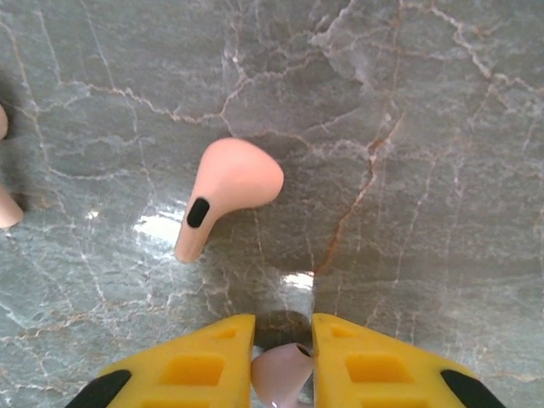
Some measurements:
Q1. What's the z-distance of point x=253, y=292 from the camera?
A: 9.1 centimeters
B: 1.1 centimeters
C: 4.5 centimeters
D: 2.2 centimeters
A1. A

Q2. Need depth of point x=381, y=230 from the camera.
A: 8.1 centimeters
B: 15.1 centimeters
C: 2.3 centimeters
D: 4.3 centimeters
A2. A

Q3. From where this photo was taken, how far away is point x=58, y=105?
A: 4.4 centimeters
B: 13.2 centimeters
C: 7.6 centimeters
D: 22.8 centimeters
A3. C

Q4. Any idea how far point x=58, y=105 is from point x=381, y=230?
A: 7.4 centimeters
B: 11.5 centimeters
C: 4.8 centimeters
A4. A

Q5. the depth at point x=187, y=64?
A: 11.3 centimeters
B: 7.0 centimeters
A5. B

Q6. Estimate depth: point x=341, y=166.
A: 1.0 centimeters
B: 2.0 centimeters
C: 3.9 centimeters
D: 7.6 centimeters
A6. D

